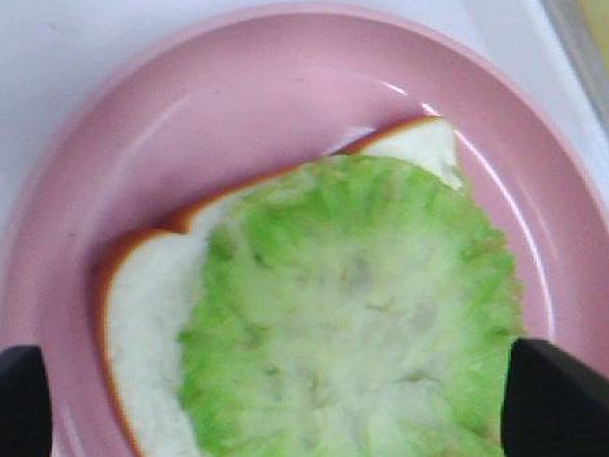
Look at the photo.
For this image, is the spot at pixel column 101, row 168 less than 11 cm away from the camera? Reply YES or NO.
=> NO.
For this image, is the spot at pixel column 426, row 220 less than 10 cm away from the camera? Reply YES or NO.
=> NO.
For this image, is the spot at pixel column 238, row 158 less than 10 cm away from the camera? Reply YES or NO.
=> NO.
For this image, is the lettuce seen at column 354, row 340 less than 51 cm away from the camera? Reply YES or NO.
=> YES.
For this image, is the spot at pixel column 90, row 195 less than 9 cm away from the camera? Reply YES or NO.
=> NO.
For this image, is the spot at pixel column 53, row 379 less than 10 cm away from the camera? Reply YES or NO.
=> NO.
